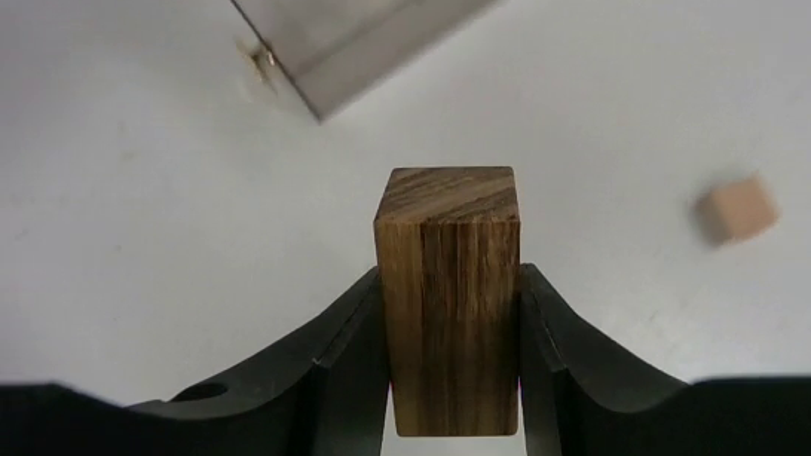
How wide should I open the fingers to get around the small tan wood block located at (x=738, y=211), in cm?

4.0

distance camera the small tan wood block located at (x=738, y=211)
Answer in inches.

12.7

